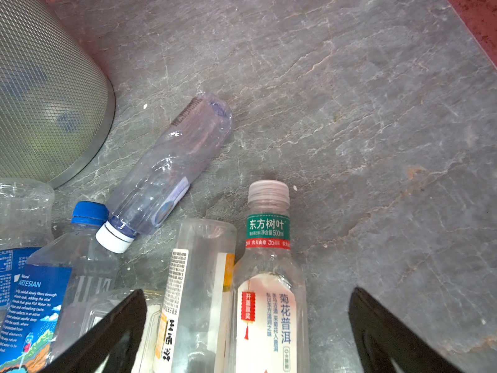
- Suppose the green-collared bottle @ (268, 347) slid a tiny bit left within the picture. Would its on-screen distance from the white cap @ (112, 240) grow?
(1) no
(2) yes
- 1
- If a crop box centered on the white cap @ (112, 240) were slid until it was centered on the green-collared bottle @ (268, 347), would it slide right or left?
(1) left
(2) right
- 2
- Treating the picture as a map oriented with north at the top, which is further south: the white cap @ (112, 240) or the green-collared bottle @ (268, 347)?
(1) the white cap
(2) the green-collared bottle
- 2
- If the image is covered over from the bottom upward, is the green-collared bottle @ (268, 347) hidden before the white cap @ (112, 240)?
(1) yes
(2) no
- 1
